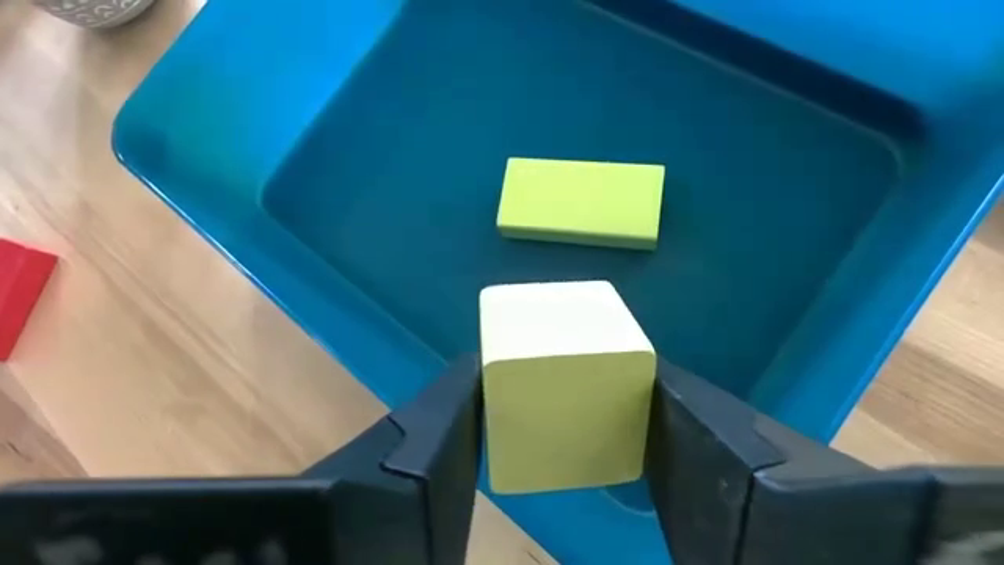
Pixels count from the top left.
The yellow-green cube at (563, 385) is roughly 30 millimeters across.
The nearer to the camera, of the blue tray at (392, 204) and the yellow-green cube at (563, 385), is the yellow-green cube.
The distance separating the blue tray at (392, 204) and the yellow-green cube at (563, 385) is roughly 163 millimeters.
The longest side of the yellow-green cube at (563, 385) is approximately 42 millimeters.
